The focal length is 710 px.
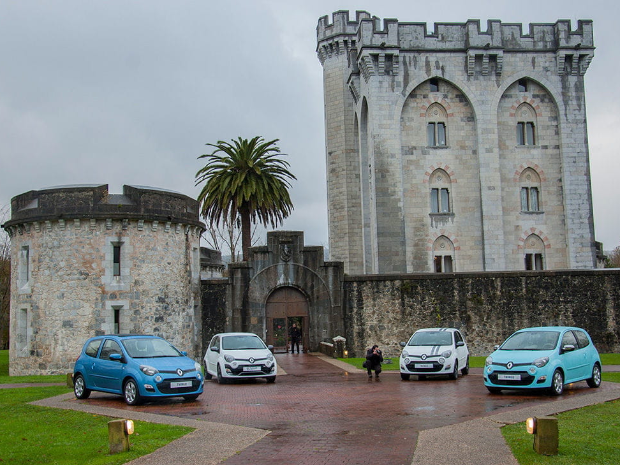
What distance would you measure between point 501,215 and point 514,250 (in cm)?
224

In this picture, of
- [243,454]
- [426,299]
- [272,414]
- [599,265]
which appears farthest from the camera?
[599,265]

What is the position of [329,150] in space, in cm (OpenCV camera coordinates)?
(131, -550, 4749)

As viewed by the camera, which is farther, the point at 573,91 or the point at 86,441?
the point at 573,91

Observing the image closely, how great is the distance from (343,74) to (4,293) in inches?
1257

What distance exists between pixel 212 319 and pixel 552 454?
24.2 m

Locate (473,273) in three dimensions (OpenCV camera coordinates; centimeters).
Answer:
(773, 193, 3331)

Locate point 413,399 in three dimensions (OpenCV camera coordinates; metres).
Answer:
(2.35, 3.81, 16.05)

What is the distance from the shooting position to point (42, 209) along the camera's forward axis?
92.7 ft

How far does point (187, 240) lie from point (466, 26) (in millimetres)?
21753

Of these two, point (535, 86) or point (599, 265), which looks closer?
point (535, 86)

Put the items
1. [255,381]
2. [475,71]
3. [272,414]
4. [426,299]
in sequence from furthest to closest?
[475,71], [426,299], [255,381], [272,414]

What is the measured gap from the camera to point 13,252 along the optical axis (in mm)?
29854

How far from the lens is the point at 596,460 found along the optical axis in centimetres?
941

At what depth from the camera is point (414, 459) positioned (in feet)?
31.2

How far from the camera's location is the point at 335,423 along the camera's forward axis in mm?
12764

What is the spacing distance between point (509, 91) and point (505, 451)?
1372 inches

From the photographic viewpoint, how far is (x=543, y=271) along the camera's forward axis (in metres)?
33.4

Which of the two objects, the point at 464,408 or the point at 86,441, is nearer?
the point at 86,441

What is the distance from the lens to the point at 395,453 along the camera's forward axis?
10057 millimetres

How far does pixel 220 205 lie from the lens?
134 ft

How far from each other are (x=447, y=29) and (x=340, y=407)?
31364 millimetres

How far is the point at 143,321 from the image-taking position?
92.7 ft
